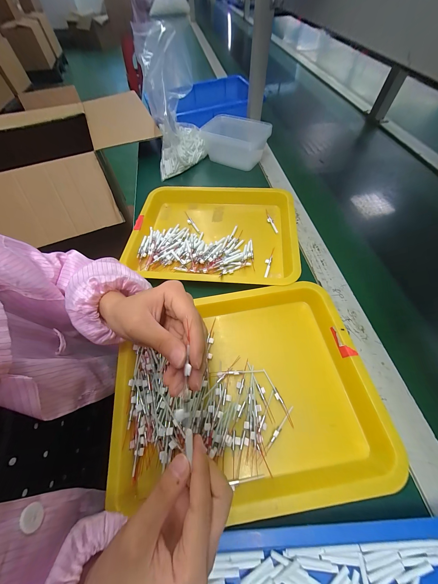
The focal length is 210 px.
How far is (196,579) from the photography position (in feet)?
0.43

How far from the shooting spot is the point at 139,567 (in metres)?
0.13

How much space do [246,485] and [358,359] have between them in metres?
0.21

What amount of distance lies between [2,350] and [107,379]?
168 millimetres

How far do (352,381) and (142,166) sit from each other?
763 millimetres

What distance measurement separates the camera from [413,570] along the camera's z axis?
20.0cm

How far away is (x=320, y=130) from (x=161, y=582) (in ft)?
3.75

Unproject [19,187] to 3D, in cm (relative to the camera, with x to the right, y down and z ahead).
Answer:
(-49.5, -25.8, 51.0)

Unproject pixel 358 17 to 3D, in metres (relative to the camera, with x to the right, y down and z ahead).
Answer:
(0.313, -0.615, 0.462)

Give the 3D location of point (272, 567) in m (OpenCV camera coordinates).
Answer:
(0.054, 0.277, 0.207)

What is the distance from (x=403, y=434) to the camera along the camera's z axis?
262 millimetres

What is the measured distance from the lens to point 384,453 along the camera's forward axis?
0.23 metres

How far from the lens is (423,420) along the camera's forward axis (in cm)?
26.9

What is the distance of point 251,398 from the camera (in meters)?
0.28

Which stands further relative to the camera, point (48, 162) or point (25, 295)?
point (48, 162)

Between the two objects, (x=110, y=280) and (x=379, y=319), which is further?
(x=379, y=319)

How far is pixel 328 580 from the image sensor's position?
202mm

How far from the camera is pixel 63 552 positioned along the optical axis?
0.529ft

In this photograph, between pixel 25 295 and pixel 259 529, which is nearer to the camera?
pixel 259 529

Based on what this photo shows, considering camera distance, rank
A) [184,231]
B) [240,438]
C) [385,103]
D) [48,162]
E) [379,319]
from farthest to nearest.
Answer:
[379,319], [385,103], [48,162], [184,231], [240,438]

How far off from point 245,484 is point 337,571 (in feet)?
0.35

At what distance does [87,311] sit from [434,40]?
1.18 m

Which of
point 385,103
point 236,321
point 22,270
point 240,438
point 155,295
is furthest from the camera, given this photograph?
point 385,103
